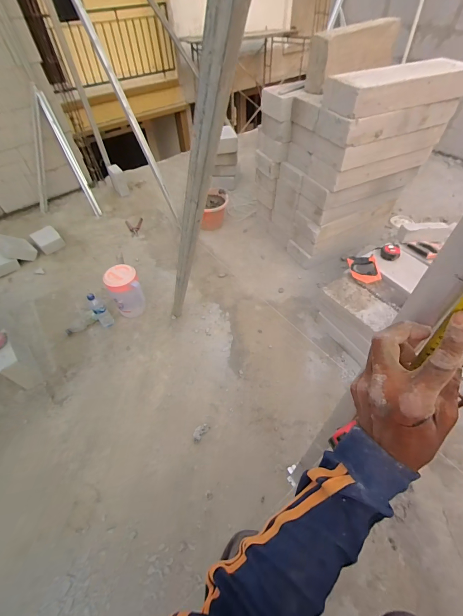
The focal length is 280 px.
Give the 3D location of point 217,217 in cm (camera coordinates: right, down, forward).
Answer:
(-10.2, -65.7, 204.6)

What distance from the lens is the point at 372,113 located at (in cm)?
115.0

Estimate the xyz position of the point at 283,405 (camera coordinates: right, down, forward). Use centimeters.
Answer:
(22.6, 42.7, 123.6)

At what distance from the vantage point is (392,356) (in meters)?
0.26

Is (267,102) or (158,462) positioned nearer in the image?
(158,462)

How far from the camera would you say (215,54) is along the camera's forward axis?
0.34 meters

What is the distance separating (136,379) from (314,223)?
4.060 ft

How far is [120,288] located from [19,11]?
203.4cm

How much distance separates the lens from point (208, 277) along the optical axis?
1820mm

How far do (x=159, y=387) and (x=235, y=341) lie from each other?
430 mm

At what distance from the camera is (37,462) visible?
1115mm

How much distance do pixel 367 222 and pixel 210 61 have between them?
1.63 meters

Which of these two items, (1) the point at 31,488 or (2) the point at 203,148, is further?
(1) the point at 31,488

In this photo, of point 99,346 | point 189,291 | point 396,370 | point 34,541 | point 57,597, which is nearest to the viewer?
point 396,370

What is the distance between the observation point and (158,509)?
0.99 metres

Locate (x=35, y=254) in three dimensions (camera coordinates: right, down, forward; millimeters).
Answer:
(-1395, -384, 2014)

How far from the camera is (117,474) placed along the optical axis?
3.645ft

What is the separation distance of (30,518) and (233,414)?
2.681 feet

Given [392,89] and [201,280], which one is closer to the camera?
[392,89]

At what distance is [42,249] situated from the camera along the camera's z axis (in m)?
2.08

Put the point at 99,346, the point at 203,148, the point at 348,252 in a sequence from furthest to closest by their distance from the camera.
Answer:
the point at 348,252 > the point at 99,346 > the point at 203,148

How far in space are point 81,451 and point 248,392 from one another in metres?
0.74

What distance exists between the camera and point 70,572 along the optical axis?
2.954 ft
